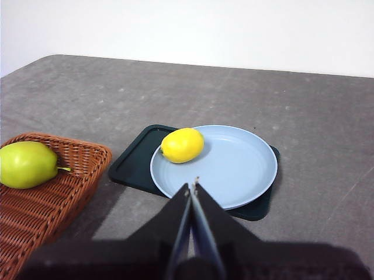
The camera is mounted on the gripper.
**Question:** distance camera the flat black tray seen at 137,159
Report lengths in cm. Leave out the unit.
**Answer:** 47.3

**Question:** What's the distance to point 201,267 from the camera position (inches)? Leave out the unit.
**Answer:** 3.2

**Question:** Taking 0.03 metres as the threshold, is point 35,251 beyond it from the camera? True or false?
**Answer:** True

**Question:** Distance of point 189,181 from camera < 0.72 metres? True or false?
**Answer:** True

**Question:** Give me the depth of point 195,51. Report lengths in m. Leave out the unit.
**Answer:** 0.792

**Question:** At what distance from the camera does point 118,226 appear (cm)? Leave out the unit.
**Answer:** 37.0

